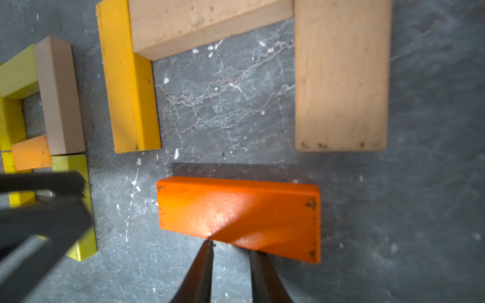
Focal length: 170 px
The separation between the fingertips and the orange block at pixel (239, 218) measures 1 inch.
